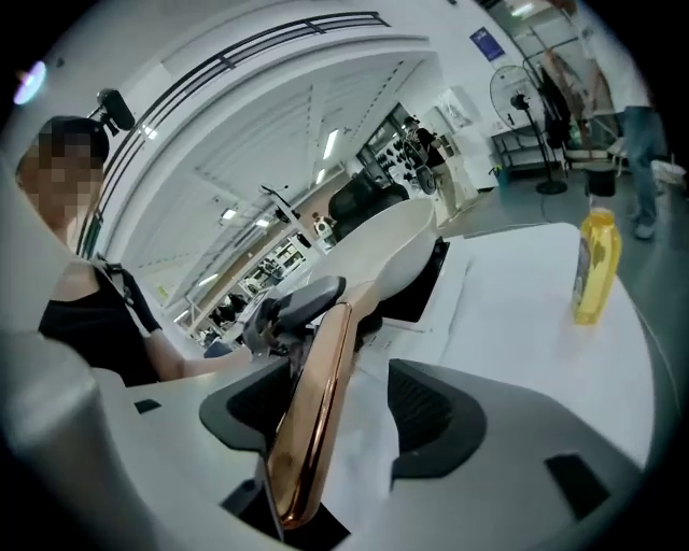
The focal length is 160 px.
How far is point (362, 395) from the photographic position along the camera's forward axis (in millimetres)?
271

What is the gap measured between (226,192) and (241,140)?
84.0 cm

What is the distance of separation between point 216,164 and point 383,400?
2787 millimetres

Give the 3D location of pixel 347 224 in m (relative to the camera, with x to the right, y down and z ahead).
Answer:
(0.032, -0.298, 0.851)

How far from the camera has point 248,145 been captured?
1.715 metres

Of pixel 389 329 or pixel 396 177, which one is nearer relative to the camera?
pixel 389 329

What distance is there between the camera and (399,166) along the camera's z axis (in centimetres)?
391.5

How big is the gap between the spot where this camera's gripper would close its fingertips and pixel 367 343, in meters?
0.179

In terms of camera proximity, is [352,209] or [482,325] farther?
[352,209]

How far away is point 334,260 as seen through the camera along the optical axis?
17.10 inches

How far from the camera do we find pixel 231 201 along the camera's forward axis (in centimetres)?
270.6

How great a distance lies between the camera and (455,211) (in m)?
2.269

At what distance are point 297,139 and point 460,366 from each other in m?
3.658

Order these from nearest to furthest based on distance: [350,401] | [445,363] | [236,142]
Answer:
1. [445,363]
2. [350,401]
3. [236,142]

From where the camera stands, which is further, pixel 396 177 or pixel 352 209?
pixel 396 177

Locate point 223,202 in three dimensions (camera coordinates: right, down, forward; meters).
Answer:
(-2.218, -1.449, 2.513)

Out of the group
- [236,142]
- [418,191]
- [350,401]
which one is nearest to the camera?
[350,401]

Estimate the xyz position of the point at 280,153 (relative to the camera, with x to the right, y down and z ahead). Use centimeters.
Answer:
(-114.4, -238.5, 251.7)

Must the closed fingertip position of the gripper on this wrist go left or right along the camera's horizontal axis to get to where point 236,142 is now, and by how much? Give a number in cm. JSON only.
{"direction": "left", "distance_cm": 132.6}

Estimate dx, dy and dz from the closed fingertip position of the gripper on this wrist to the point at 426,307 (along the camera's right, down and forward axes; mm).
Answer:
(145, -8, 137)

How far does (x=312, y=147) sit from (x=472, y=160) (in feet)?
10.043

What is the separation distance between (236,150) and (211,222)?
179.6 cm

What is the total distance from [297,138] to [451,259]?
11.408 ft

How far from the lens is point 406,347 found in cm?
22.0

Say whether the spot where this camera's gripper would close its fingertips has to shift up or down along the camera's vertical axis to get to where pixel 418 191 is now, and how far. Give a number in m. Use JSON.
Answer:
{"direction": "up", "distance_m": 2.486}

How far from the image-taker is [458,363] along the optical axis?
0.652ft

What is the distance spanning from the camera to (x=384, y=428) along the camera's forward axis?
0.198 meters
